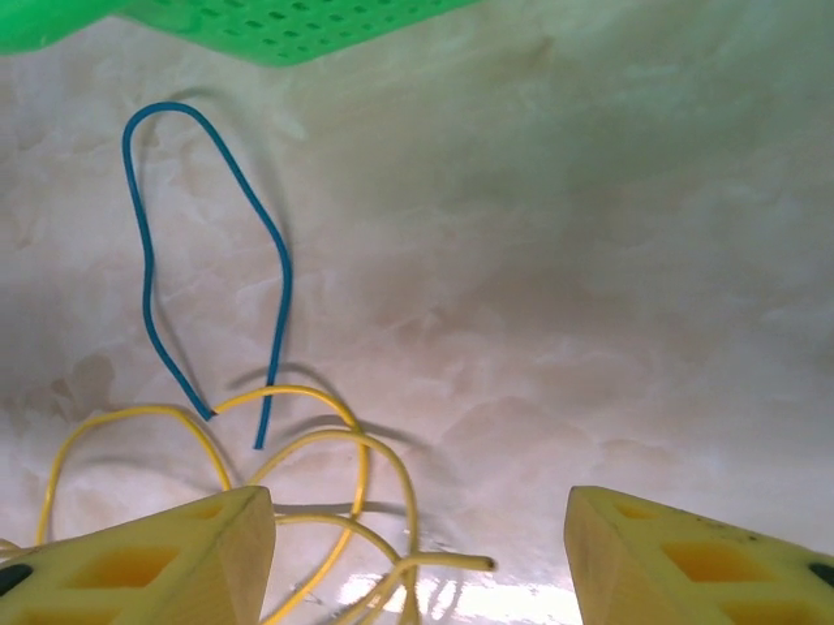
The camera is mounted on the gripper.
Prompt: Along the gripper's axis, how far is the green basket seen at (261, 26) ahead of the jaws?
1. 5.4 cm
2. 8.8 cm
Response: 2

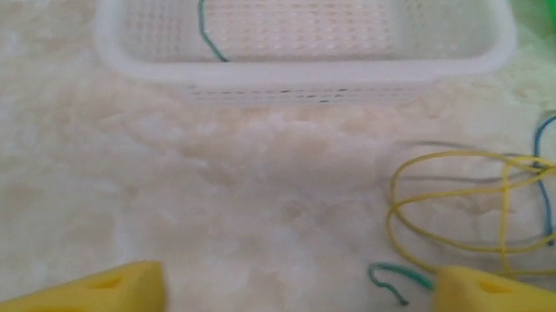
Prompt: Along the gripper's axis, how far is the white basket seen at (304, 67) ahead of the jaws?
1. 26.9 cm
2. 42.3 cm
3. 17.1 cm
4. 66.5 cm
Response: 3

